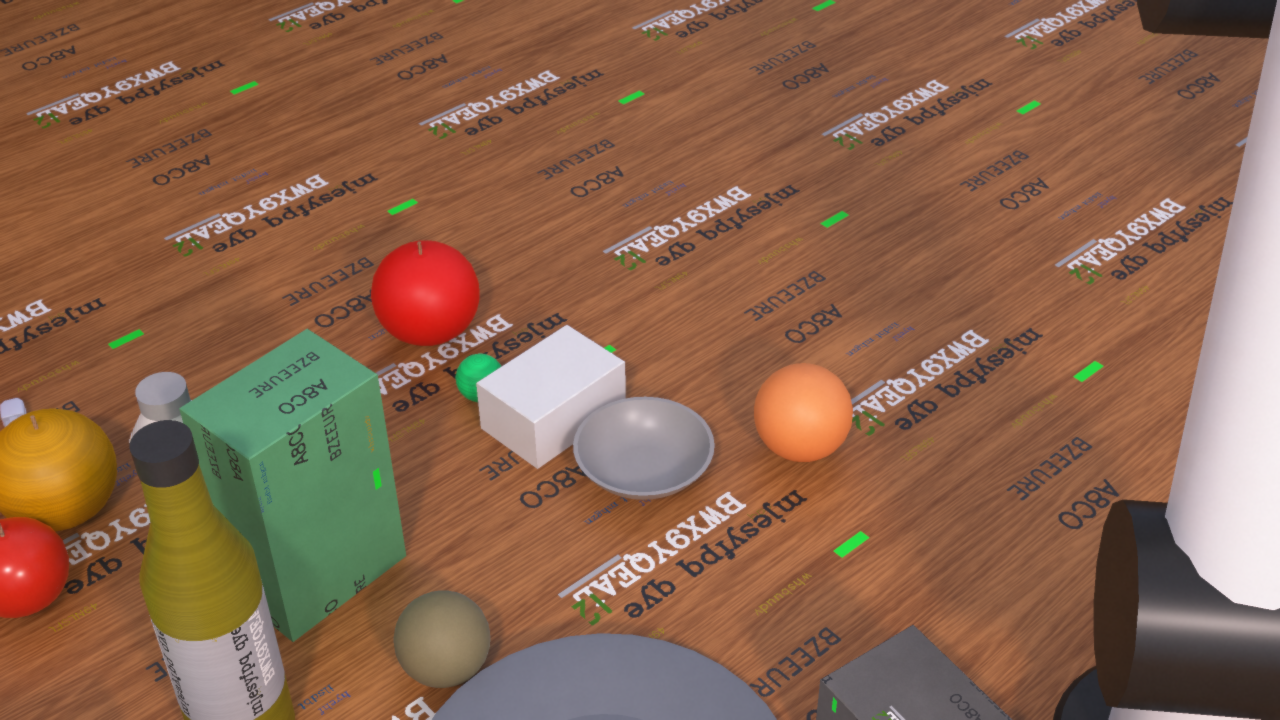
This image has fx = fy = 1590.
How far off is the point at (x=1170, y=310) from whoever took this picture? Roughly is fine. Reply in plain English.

It's about 1.20 metres away.

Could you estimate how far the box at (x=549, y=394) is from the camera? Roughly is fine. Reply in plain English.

Its depth is about 1.07 metres.

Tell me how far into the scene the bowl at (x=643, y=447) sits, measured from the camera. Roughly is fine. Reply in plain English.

About 1.09 metres from the camera.

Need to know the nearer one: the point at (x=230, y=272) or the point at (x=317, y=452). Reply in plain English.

It looks like the point at (x=317, y=452) is nearer.

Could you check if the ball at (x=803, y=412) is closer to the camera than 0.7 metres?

no

